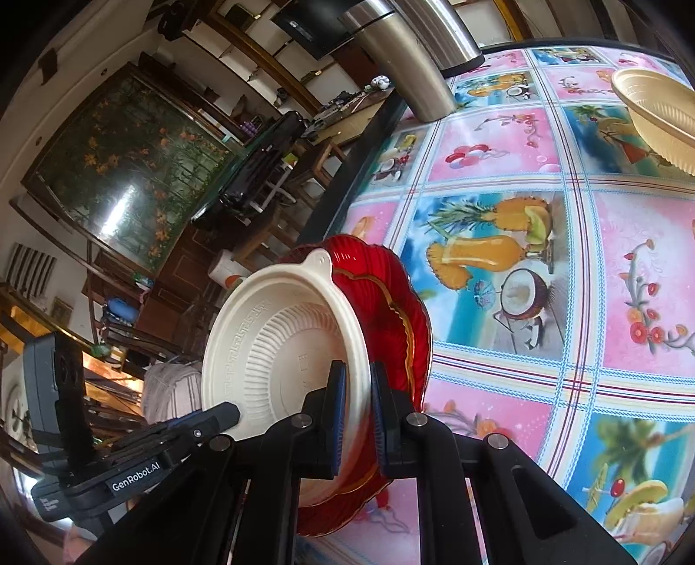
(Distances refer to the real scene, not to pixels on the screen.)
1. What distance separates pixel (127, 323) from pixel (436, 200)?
around 2723 mm
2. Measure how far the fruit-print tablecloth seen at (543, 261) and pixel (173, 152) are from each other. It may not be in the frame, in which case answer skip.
around 3262 mm
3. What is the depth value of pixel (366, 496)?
around 90 mm
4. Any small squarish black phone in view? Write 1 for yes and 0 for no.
0
